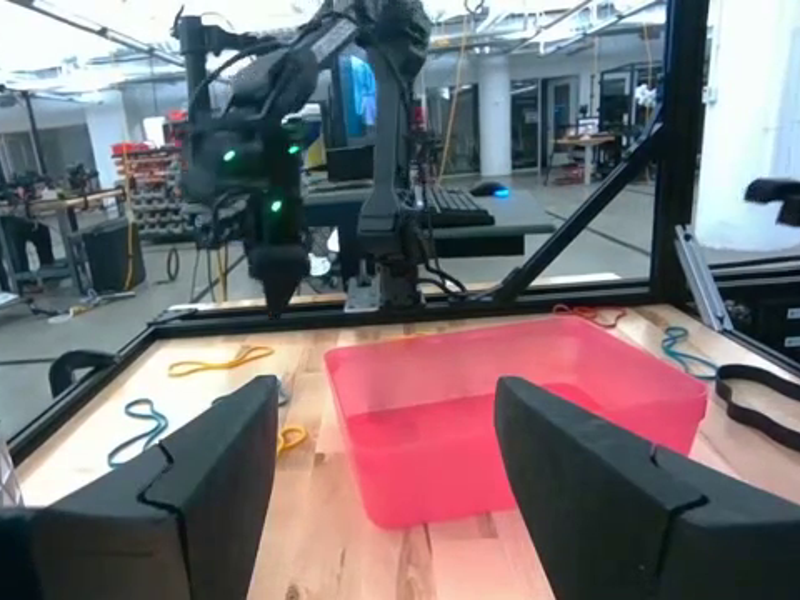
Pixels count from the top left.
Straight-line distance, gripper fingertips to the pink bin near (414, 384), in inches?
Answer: 15.6 in
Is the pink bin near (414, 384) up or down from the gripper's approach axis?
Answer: down
